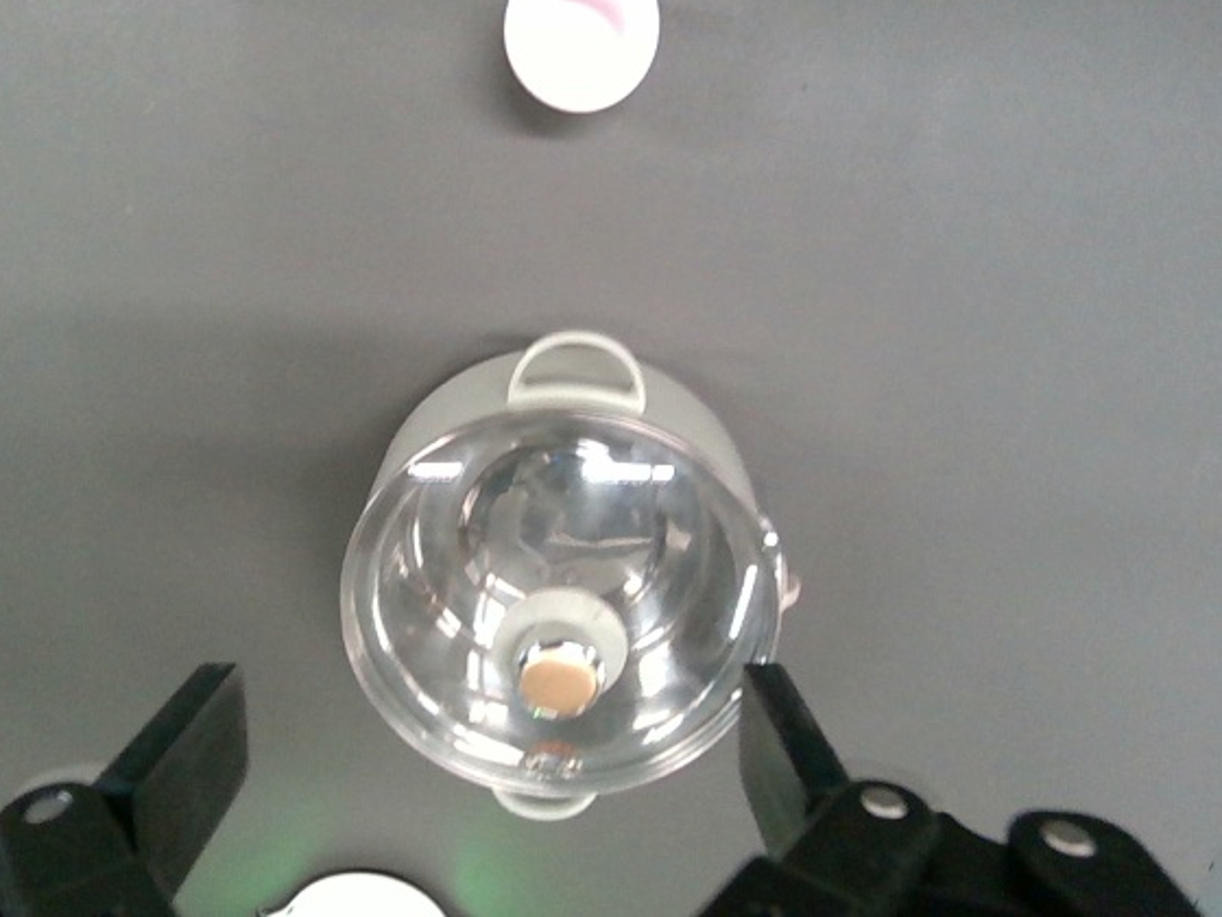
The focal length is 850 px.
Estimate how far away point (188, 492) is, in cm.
59.1
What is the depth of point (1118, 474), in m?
0.57
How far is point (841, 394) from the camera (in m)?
0.56
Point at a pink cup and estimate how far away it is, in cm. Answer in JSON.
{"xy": [581, 29], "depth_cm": 48.4}
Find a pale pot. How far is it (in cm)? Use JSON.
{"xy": [459, 400], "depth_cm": 47.6}
